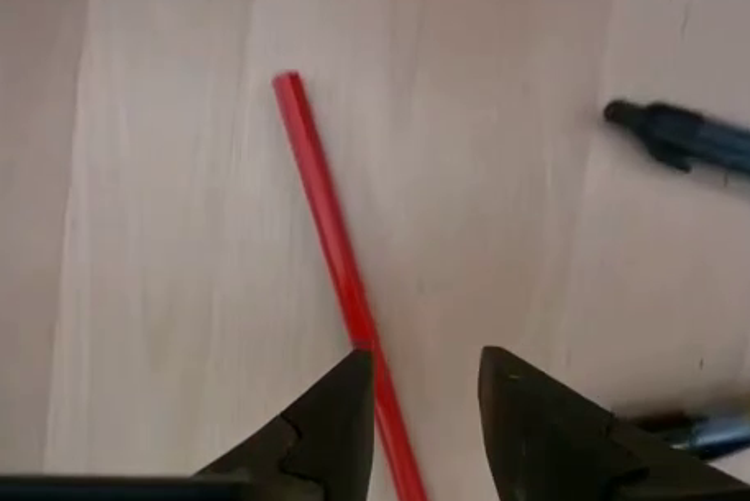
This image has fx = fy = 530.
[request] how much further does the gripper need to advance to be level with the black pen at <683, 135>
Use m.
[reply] 0.034 m
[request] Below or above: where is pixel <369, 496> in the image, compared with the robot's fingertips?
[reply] below
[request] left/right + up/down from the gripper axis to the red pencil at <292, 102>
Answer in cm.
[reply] 2.9 cm left / 5.1 cm up
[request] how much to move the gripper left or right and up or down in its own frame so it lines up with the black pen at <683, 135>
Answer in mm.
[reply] 66 mm right / 44 mm up
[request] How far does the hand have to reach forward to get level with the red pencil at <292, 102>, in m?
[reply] 0.050 m
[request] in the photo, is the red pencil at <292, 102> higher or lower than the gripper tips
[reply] higher
